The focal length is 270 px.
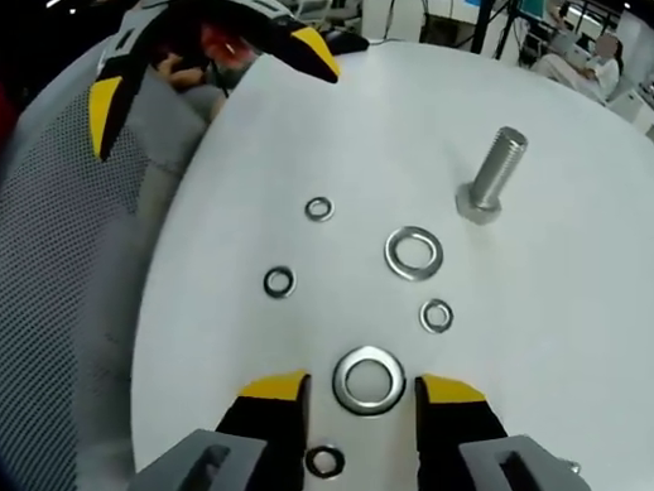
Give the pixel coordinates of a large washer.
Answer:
(369, 378)

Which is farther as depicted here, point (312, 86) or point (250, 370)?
point (312, 86)

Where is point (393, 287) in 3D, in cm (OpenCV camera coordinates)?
(3.6, 2.3, 14.3)

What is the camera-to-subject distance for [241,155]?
8.28 inches

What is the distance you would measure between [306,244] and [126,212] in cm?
15.5

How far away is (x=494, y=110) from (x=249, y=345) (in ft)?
1.099

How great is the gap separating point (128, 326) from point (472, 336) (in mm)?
225

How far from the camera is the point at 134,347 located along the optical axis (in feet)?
0.442

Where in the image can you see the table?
[595,280]

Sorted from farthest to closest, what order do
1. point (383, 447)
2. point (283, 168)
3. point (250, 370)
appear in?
point (283, 168)
point (250, 370)
point (383, 447)

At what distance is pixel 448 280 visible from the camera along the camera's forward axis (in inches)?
5.58

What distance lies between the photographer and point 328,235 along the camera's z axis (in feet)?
0.534

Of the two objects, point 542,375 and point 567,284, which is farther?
point 567,284

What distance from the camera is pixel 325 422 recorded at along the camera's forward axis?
109mm

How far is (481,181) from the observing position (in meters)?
0.142

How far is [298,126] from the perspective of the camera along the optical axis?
225 millimetres

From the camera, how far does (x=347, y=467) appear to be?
0.315 feet

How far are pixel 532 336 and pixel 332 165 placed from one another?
0.180 m

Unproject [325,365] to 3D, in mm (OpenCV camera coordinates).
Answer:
(-2, 59, 124)
